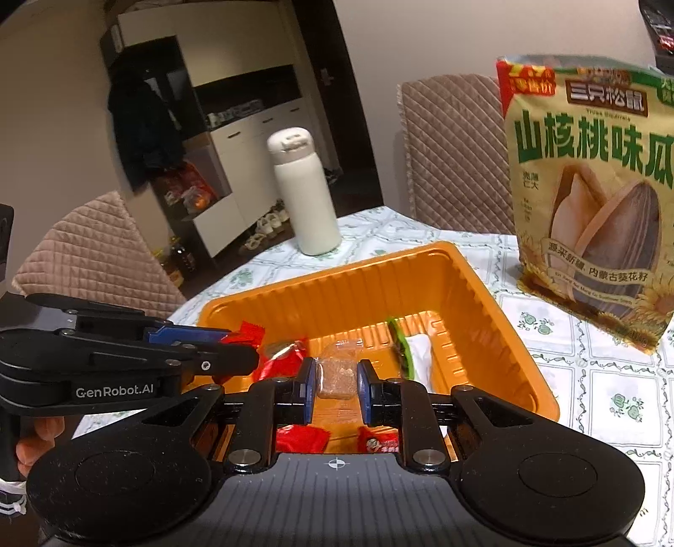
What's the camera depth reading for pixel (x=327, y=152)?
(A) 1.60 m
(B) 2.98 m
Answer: B
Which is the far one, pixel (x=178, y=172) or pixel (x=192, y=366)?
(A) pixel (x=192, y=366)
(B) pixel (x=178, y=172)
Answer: B
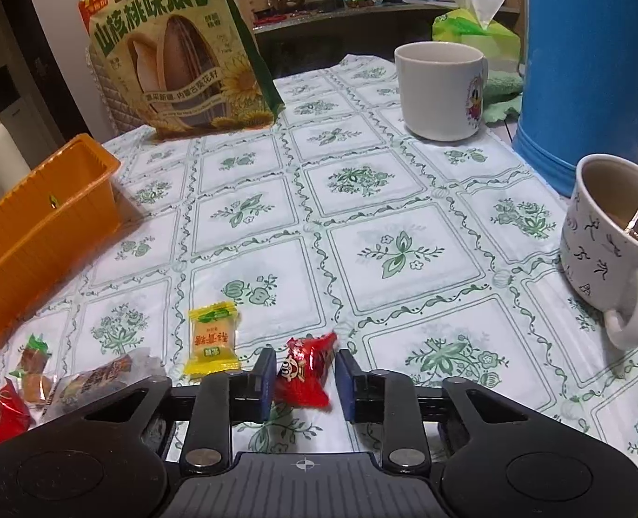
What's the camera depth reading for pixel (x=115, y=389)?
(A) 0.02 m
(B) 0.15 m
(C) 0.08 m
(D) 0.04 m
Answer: B
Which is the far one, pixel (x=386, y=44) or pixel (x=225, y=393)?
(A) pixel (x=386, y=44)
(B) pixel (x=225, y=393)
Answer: A
